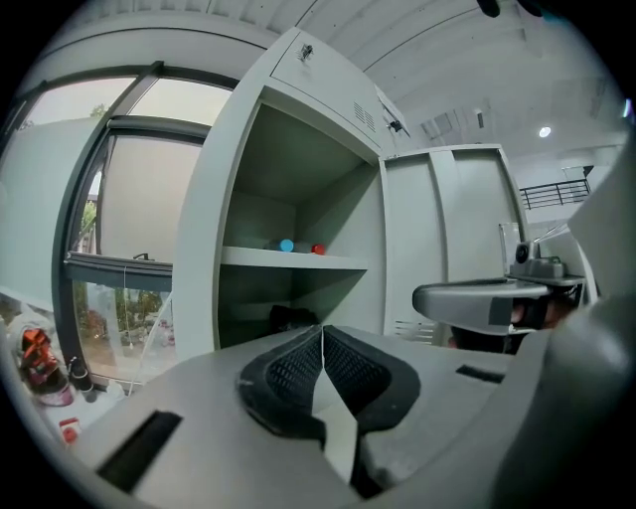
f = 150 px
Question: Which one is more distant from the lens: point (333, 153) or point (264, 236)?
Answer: point (264, 236)

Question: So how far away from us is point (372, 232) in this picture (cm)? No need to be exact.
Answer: 30 centimeters

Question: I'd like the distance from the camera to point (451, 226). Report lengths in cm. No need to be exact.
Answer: 19 centimeters

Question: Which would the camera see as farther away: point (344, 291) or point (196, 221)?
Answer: point (344, 291)

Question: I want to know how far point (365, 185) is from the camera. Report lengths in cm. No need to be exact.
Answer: 32 centimeters

